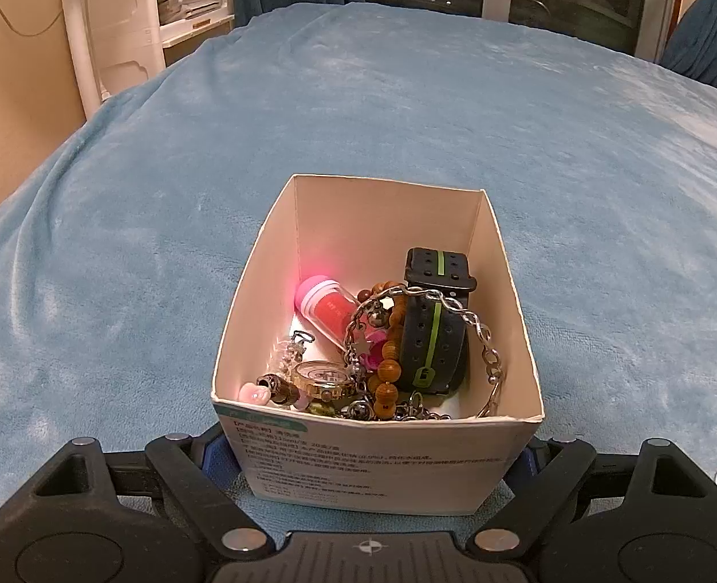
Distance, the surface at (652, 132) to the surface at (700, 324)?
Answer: 0.415 m
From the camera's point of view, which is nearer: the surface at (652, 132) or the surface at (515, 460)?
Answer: The surface at (515, 460)
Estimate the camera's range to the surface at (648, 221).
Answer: 0.293 m
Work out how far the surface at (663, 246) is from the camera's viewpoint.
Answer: 0.269 m
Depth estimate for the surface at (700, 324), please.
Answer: 0.212 m
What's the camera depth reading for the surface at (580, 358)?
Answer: 0.191 m
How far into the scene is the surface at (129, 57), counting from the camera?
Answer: 0.785 m
